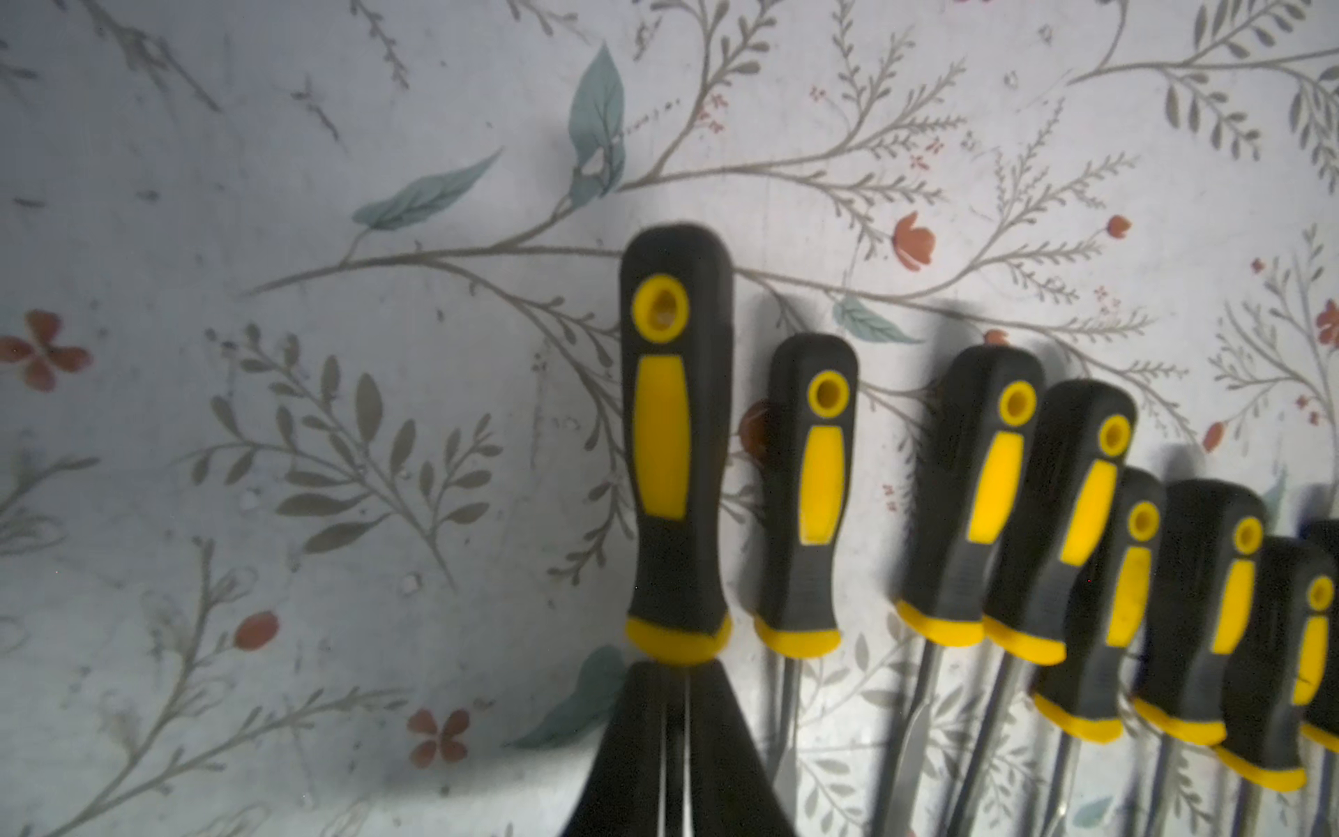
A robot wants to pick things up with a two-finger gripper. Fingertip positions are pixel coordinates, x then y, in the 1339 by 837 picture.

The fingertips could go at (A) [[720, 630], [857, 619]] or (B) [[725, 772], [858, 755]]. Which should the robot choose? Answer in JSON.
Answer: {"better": "A", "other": "misses"}

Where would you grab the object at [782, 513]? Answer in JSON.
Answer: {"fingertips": [[712, 489], [875, 486]]}

